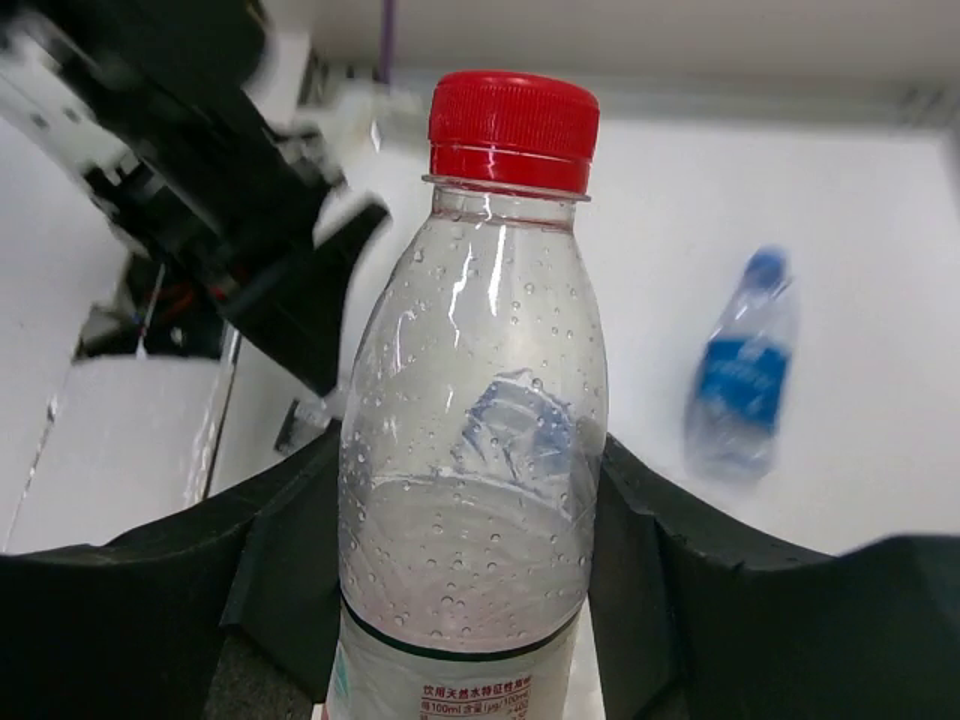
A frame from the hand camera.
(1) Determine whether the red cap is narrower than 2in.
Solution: Yes.
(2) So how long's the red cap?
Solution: Looks like 1.2in.
